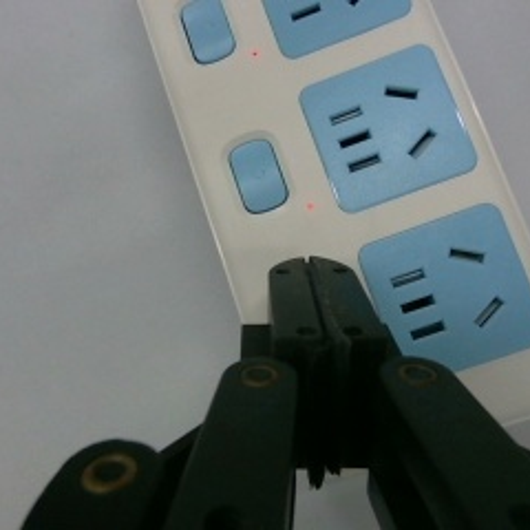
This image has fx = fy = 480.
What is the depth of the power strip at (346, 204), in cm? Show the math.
True size ≈ 6.9 cm
Opposite edges: (220, 247), (496, 155)
Size in the image = √((496 - 220)² + (247 - 155)²) = 291 px
Depth = focal length × true size / size in the image = 480 × 6.9 / 291 = 11.4 cm
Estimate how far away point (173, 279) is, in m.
0.150
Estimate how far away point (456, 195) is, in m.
0.112
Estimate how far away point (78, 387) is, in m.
0.150
